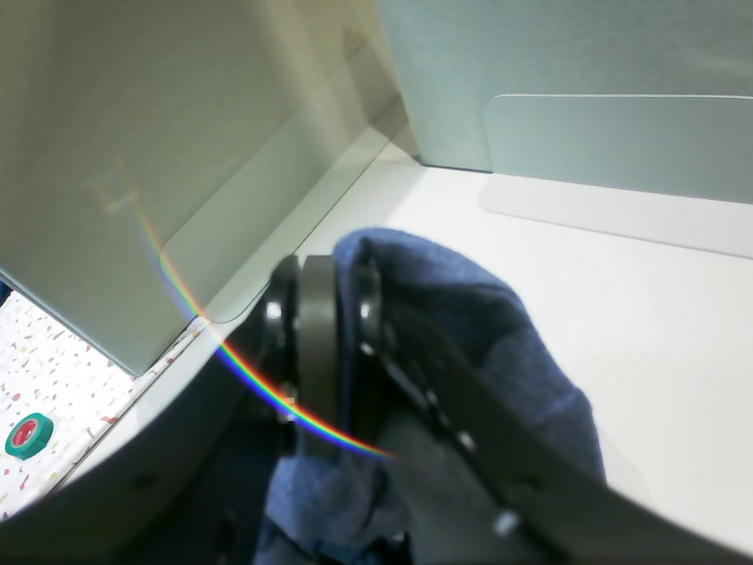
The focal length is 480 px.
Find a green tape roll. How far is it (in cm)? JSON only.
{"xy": [27, 440], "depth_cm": 52.8}
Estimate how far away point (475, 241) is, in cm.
49.0
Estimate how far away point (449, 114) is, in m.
0.49
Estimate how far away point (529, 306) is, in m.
0.42
